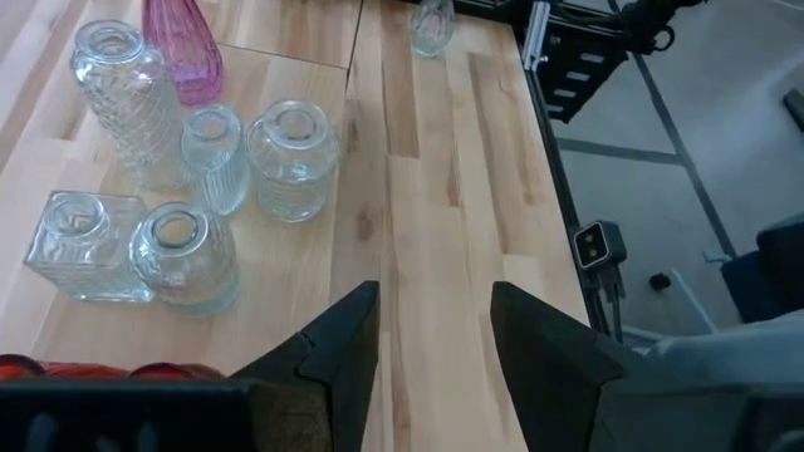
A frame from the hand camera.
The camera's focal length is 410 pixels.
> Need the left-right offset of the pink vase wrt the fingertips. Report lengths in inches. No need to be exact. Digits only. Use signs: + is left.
8
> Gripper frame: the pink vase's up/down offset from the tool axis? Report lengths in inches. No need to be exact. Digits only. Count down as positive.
-4
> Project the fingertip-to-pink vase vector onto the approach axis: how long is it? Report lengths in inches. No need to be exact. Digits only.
11
